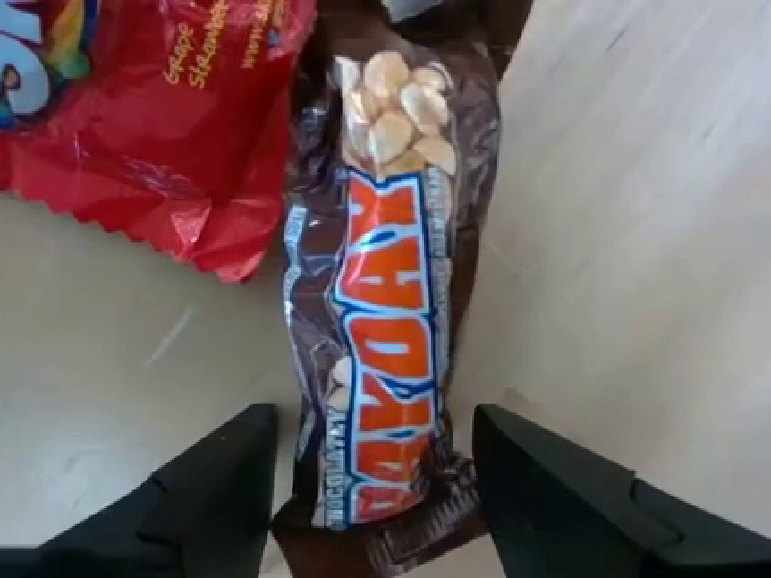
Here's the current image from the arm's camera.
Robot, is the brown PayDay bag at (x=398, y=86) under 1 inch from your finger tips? No
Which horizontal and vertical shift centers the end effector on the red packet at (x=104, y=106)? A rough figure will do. The offset is 2 inches left and 2 inches up.
